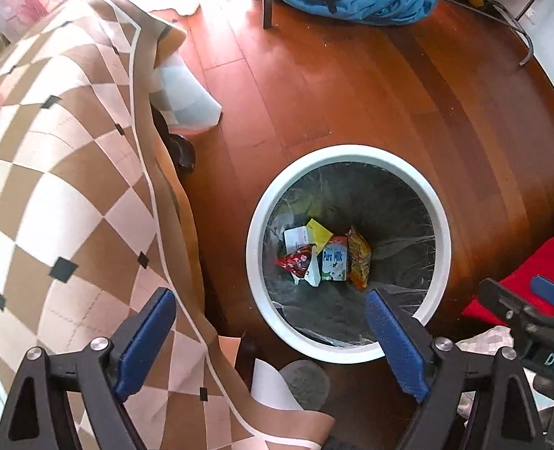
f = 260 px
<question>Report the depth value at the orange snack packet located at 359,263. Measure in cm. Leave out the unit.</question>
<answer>44.8</answer>
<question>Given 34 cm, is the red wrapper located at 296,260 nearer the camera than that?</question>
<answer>nope</answer>
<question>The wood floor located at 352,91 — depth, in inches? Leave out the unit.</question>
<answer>23.6</answer>
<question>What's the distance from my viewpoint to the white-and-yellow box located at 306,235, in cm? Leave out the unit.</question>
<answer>47.9</answer>
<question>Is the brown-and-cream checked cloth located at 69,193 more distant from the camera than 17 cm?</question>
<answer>nope</answer>
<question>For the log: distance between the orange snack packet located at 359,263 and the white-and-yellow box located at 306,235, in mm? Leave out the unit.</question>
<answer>112</answer>
